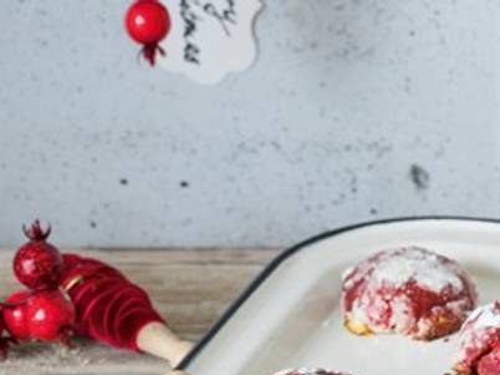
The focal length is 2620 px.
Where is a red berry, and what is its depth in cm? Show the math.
Location: (37, 259)
Edges: (34, 222), (41, 288)
Apparent size = √((41 - 34)² + (288 - 222)²) = 66 px
Real size ≈ 2.4 cm
Distance = focal length × real size / apparent size = 2620 × 2.4 / 66 = 95.3 cm
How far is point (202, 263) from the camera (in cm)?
107.6
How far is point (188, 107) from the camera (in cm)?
109.1
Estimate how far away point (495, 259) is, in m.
1.003
